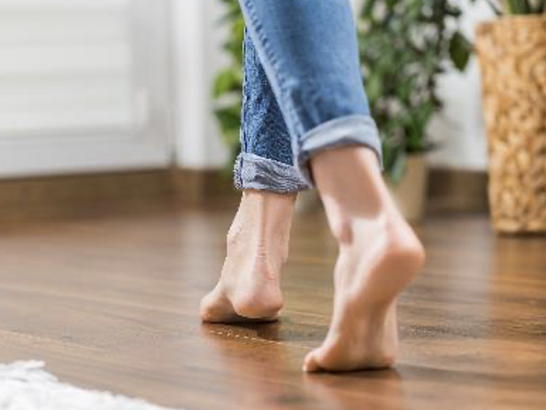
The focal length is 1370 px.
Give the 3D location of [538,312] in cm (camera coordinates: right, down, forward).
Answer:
(31, 13, 162)

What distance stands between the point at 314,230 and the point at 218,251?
1.25 ft

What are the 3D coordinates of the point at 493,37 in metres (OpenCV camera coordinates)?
(0.41, -0.31, 2.58)

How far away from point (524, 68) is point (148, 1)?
1182mm

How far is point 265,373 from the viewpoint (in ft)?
4.20

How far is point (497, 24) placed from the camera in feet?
8.40

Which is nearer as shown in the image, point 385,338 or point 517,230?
point 385,338

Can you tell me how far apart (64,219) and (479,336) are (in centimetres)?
173

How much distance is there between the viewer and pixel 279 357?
136 cm

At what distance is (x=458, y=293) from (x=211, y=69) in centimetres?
178

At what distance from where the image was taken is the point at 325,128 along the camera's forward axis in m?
1.14

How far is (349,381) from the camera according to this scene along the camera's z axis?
123 centimetres

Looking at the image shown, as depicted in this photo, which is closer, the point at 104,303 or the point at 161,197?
the point at 104,303

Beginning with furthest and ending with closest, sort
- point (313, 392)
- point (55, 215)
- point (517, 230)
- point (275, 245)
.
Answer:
point (55, 215) > point (517, 230) > point (275, 245) > point (313, 392)

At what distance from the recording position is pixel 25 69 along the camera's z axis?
3150 mm

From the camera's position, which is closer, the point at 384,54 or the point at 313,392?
the point at 313,392

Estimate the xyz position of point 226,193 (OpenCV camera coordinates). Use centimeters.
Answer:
(-12, -3, 352)

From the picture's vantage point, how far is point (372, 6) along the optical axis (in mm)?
2956

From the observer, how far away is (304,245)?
95.7 inches

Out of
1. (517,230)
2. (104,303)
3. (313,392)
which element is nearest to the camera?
(313,392)

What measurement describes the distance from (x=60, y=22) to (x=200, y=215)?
569 mm

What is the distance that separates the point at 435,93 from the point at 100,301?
155 centimetres

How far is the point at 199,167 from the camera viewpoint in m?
3.47
